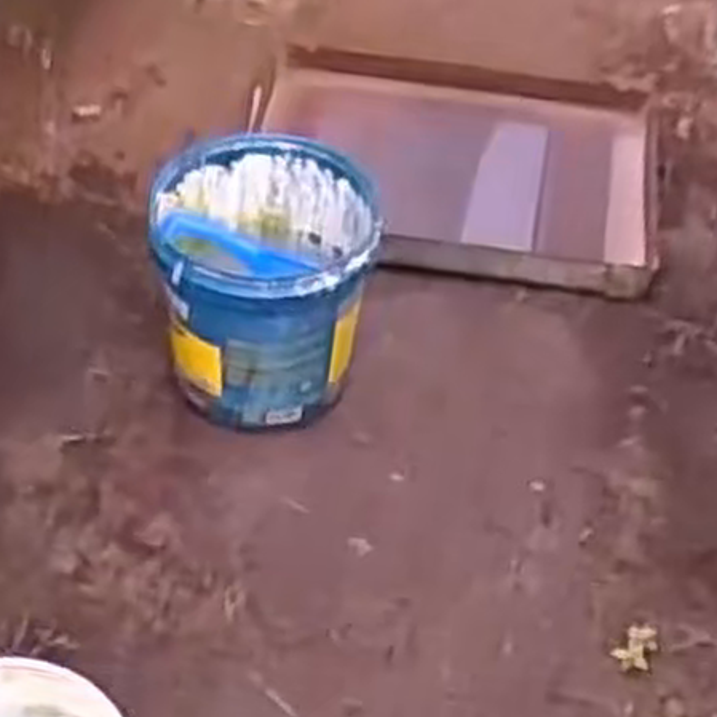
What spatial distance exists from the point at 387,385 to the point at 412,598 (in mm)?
354

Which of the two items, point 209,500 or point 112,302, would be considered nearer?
point 209,500

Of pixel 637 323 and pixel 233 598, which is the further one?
pixel 637 323

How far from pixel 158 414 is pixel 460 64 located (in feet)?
3.06

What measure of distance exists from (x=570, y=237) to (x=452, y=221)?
219 millimetres

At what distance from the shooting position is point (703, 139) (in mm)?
2294

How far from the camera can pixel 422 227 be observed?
95.08 inches

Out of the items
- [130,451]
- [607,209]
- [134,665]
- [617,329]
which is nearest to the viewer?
[134,665]

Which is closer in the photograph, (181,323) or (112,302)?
(181,323)

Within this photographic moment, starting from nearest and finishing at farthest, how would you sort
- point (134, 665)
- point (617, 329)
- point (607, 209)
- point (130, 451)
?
point (134, 665) → point (130, 451) → point (617, 329) → point (607, 209)

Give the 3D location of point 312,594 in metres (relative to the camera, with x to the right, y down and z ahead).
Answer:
(-0.062, 0.319, 1.675)

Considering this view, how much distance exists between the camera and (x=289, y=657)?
1628 mm

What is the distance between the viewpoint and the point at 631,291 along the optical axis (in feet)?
6.68

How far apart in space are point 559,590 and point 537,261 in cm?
56.7

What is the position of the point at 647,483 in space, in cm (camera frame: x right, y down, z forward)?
(41.5, 18.1, 183.1)

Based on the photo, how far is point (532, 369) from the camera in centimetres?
195.1

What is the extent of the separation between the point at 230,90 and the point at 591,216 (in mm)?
750

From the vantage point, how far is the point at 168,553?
5.463 ft

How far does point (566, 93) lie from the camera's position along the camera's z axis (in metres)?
2.37

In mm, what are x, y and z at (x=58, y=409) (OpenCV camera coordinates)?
(-446, 76, 1843)

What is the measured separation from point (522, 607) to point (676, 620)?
20.4 cm

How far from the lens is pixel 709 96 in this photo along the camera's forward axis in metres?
2.35

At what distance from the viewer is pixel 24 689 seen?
4.193ft
